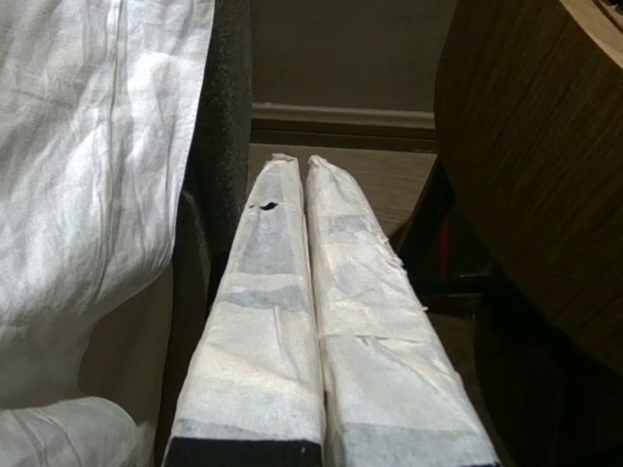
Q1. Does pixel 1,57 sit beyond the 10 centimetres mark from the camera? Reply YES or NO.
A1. YES

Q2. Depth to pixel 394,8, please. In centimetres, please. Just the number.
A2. 80.9

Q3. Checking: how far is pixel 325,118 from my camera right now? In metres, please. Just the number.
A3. 1.028

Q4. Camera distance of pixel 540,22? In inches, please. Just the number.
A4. 10.6

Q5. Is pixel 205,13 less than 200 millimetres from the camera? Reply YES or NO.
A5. NO

